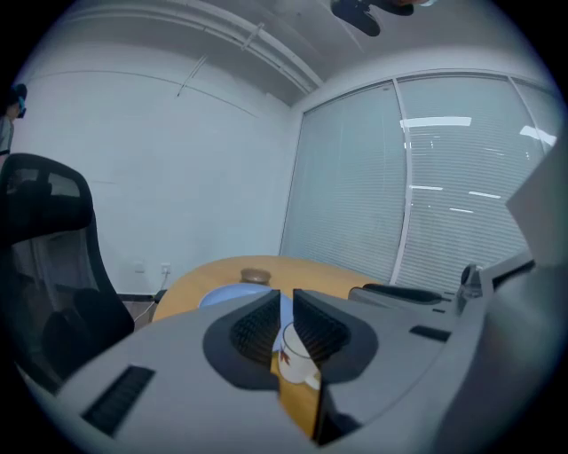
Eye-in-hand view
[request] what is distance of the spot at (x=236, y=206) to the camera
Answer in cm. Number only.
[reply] 123.0
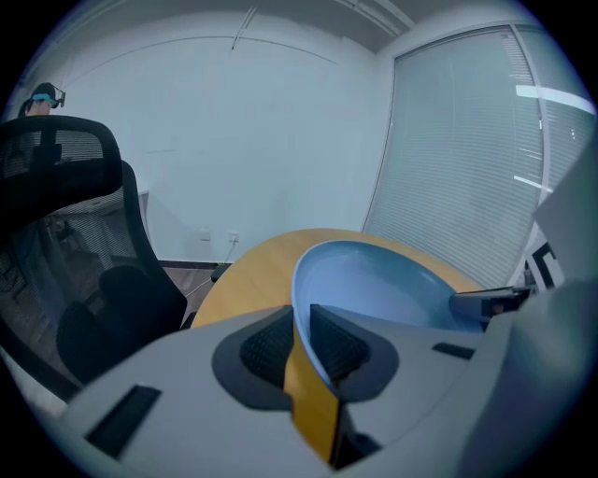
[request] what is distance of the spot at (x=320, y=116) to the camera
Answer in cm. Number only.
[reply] 85.4
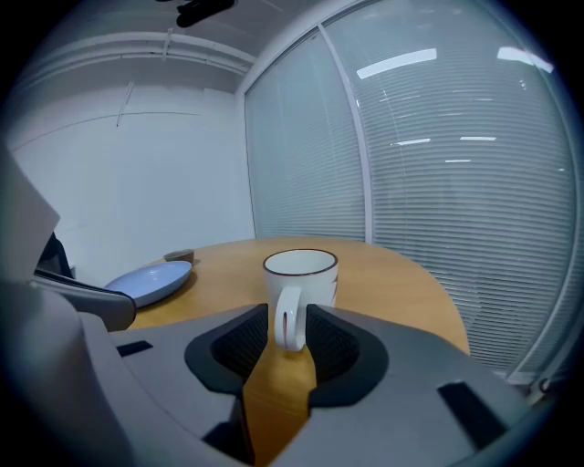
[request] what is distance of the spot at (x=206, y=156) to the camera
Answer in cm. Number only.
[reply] 107.4
